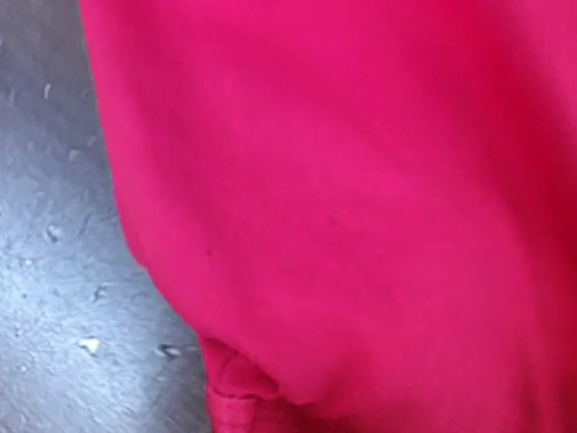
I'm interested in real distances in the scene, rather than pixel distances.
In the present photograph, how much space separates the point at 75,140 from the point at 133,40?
0.027m

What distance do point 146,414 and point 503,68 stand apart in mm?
116

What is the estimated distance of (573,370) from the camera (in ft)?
0.402

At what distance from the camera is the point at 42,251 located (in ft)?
0.384

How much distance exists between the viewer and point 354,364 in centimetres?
11.7

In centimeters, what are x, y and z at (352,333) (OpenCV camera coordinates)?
(1.4, 2.6, 11.7)

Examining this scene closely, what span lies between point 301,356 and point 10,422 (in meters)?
0.077

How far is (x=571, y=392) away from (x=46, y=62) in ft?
0.507

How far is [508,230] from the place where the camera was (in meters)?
0.120

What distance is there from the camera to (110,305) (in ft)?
0.390

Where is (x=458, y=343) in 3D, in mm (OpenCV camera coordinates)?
(40, 30, 120)

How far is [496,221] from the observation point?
0.120 metres

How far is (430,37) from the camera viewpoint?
114 millimetres

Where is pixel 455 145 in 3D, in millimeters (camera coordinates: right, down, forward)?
(38, -15, 117)

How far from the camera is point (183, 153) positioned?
0.372 feet

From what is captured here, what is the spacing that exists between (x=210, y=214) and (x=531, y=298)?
7.9 cm

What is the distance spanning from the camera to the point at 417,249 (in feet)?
0.389
